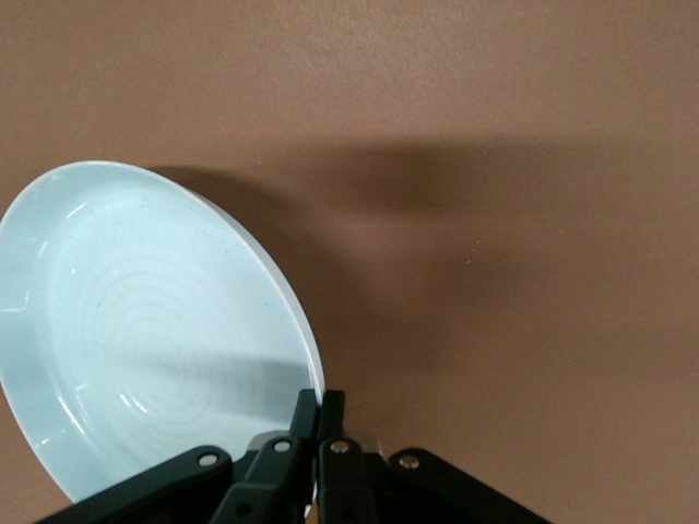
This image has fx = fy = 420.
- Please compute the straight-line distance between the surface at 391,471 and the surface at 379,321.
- 111 millimeters
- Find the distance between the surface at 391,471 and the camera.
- 108 millimeters
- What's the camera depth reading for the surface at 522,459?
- 238 millimeters
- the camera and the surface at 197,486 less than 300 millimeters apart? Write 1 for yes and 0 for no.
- 1
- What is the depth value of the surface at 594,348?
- 211 millimeters
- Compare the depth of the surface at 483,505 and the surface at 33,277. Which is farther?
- The surface at 33,277
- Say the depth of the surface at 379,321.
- 217 millimeters
